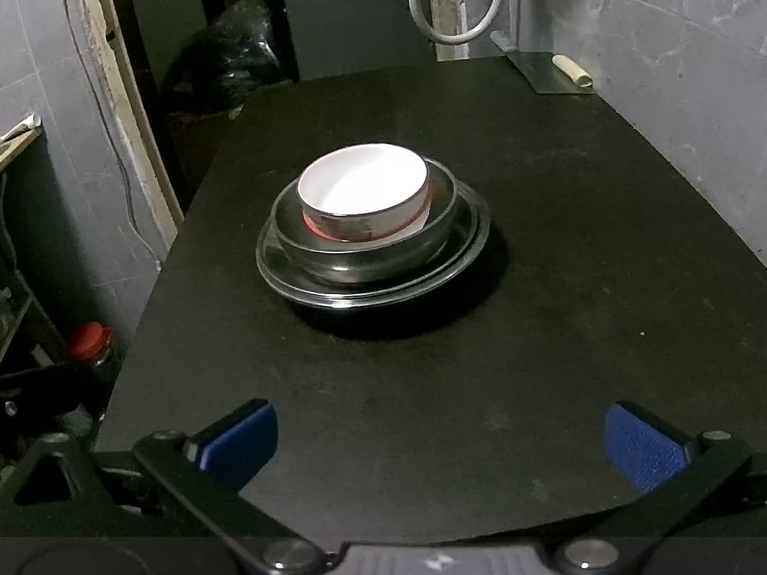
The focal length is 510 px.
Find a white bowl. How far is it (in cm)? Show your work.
Pixel: (363, 191)
Edges: (300, 198), (428, 186)
Size in the image = sqrt((428 - 300)^2 + (198 - 186)^2) = 129 px
True size ≈ 8.1 cm
Depth = focal length * true size / size in the image = 510 * 8.1 / 129 = 32.0 cm
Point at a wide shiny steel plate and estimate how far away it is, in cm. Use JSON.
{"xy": [467, 235], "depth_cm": 33.7}
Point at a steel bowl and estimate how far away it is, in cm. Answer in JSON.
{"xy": [329, 260], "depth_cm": 29.6}
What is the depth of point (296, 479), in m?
0.24
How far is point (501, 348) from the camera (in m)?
0.30
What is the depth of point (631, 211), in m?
0.40
